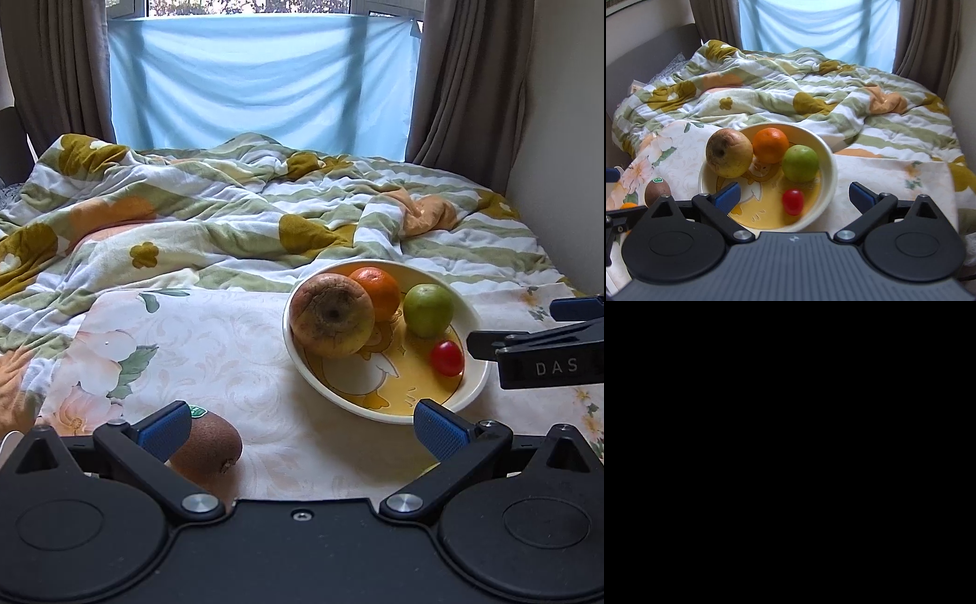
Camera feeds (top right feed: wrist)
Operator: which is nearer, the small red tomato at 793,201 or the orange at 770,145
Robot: The small red tomato.
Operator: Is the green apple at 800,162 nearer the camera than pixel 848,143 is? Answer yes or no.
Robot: Yes.
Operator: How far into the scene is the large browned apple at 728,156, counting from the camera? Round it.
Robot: 22 cm.
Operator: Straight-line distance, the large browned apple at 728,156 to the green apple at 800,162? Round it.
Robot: 9 cm.
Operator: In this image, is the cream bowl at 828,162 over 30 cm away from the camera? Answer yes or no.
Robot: No.
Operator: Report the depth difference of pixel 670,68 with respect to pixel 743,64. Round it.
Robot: 20 cm.
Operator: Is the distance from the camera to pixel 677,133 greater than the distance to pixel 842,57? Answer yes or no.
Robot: No.
